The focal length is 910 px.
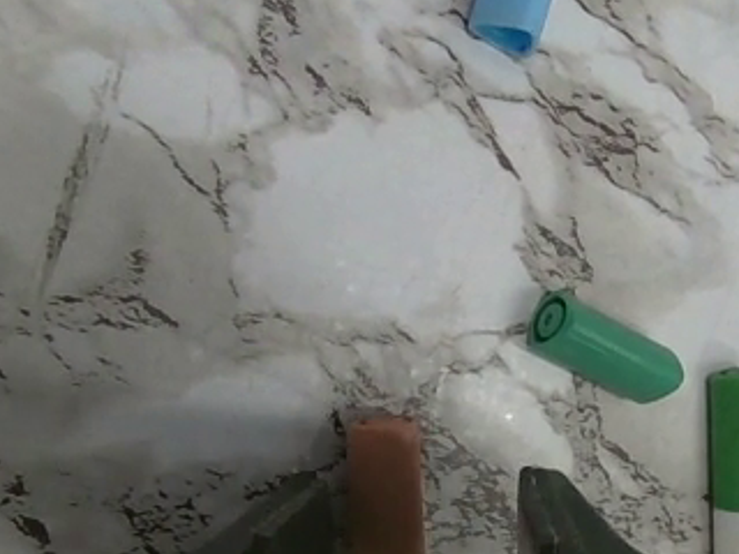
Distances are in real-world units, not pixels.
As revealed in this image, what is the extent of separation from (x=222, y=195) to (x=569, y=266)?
6.7cm

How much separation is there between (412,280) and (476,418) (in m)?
0.029

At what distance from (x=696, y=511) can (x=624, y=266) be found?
0.058 m

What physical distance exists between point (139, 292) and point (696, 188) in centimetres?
11.3

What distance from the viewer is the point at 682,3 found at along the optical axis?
0.593 feet

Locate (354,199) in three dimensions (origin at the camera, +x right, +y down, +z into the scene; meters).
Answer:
(-0.002, -0.012, 0.152)

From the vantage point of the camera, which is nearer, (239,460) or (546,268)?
(239,460)

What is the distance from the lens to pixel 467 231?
0.531 ft

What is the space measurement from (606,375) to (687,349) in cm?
2.8

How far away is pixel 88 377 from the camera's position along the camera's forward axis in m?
0.136

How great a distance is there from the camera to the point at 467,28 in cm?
16.0

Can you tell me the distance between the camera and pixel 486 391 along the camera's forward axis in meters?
0.165

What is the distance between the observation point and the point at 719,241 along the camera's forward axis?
188mm

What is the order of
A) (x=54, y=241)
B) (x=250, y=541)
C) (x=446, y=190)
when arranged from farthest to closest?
(x=446, y=190) → (x=54, y=241) → (x=250, y=541)

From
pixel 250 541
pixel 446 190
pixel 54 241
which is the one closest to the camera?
pixel 250 541

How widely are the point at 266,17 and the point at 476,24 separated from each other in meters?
0.035

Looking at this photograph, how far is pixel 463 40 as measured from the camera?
0.160 m

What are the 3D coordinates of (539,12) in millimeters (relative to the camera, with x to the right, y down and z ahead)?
(29, -44, 155)

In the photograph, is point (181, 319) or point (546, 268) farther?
point (546, 268)

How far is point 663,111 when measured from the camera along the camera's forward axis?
0.180m

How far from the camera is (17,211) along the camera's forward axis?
131 mm

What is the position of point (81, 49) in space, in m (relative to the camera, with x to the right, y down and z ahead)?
(-0.040, -0.031, 0.134)

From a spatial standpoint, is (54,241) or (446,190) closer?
(54,241)
